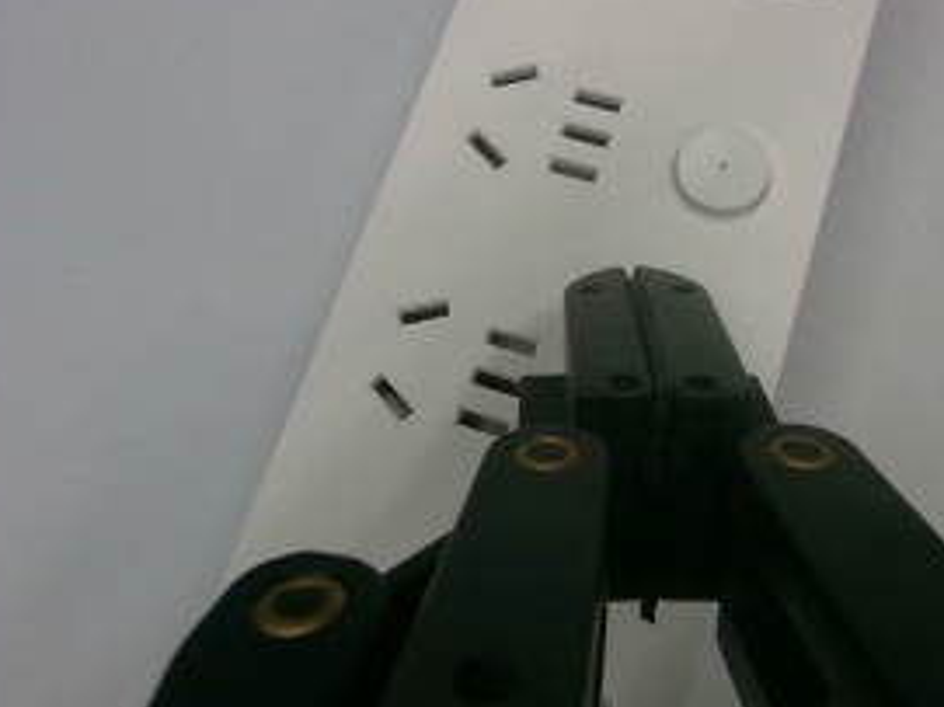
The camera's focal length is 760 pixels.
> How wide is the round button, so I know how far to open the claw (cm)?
1.5 centimeters
